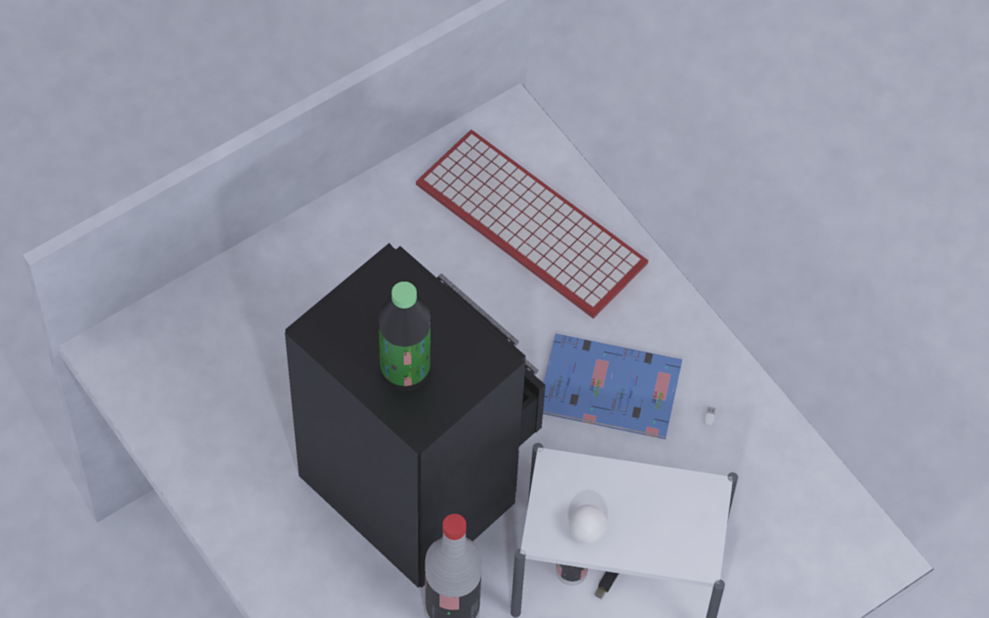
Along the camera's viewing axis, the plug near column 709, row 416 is 377 centimetres out.
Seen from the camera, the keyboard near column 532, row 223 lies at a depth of 392 centimetres.
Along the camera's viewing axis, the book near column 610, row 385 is 379 centimetres out.
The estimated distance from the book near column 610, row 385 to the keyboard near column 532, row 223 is 30 centimetres.
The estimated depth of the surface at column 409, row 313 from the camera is 317 centimetres.
